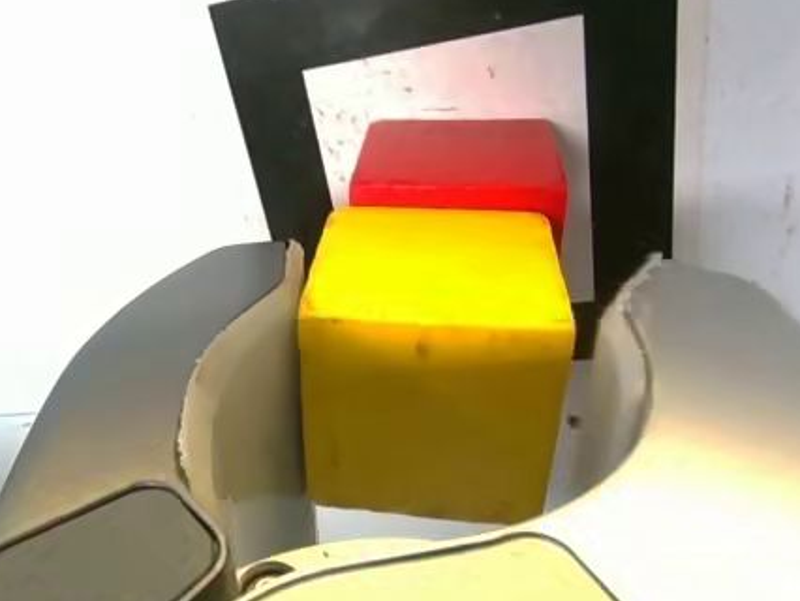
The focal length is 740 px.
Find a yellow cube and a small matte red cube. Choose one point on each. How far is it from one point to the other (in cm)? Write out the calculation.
Yellow cube: pixel (436, 333), depth ≈ 10.8 cm
Small matte red cube: pixel (427, 164), depth ≈ 14.7 cm
Offset in the image plane ≈ 3.4 cm
Depth offset = 14.7 - 10.8 = 3.9 cm
Total distance = √(offset in the image plane² + depth offset²) = √(3.4² + 3.9²) = 5.2 cm
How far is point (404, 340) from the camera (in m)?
0.11
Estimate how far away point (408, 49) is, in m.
0.16
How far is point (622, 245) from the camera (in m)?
0.18
